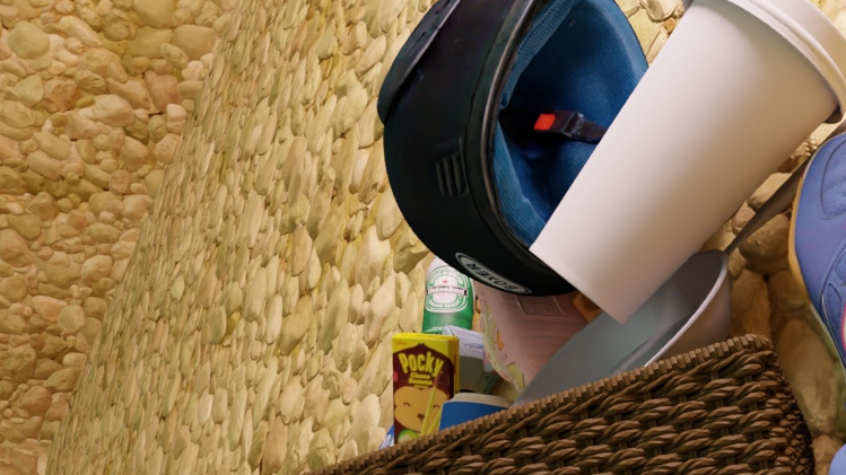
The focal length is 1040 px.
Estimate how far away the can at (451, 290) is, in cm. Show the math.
Edges: (435, 257), (435, 333)
Actual size across the line of sight ≈ 8.0 cm
Size in pixels = 333 - 257 = 76 px
Depth = focal length * actual size / size in pixels = 1040 * 8.0 / 76 = 109.5 cm
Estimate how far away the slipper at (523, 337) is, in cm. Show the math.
Edges: (479, 321), (588, 321)
Actual size across the line of sight ≈ 9.2 cm
Size in pixels = 588 - 479 = 109 px
Depth = focal length * actual size / size in pixels = 1040 * 9.2 / 109 = 87.8 cm
